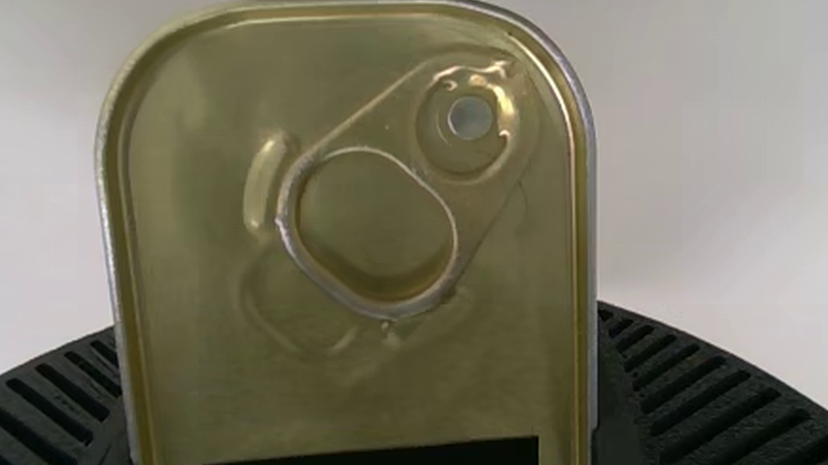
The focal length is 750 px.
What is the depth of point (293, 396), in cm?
8.5
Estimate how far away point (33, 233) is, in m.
0.204
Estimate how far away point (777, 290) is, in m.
0.215
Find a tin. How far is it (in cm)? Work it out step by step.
Location: (363, 388)
Opposite edges: (121, 361), (586, 361)
Apparent size = 586 − 121 = 465 px
Physical size ≈ 5.3 cm
Depth = focal length × physical size ÷ apparent size = 750 × 5.3 ÷ 465 = 8.5 cm
